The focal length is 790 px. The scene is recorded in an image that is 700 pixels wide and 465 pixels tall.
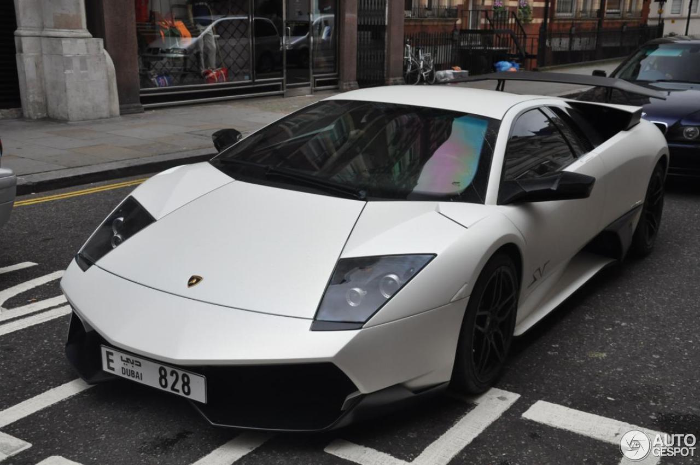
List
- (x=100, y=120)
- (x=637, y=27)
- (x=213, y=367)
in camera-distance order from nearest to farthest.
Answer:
1. (x=213, y=367)
2. (x=100, y=120)
3. (x=637, y=27)

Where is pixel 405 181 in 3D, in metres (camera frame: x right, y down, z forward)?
(0.27, -0.25, 3.83)

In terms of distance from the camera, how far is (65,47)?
39.6ft

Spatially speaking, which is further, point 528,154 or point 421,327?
point 528,154

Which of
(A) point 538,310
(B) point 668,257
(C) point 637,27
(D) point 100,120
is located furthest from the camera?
(C) point 637,27

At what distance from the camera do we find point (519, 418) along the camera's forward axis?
11.5 ft

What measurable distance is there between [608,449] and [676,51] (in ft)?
27.3

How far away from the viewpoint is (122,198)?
26.2 ft

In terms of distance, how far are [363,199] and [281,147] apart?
855mm

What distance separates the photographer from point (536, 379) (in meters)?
3.93

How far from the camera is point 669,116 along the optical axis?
329 inches

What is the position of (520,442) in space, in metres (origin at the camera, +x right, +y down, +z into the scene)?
(0.71, 0.87, 3.29)

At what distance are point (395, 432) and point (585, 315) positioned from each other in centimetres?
205

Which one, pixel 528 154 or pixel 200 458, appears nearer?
pixel 200 458

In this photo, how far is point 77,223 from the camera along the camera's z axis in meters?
6.94

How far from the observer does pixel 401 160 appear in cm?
397

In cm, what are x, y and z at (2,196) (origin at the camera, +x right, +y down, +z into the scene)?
(-226, -23, 514)

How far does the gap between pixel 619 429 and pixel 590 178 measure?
1.24m

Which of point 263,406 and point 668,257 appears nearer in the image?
point 263,406

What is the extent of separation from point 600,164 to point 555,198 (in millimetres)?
1223

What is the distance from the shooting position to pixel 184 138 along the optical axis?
37.6ft

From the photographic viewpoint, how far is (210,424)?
10.2 ft

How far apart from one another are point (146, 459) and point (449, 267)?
1423 mm
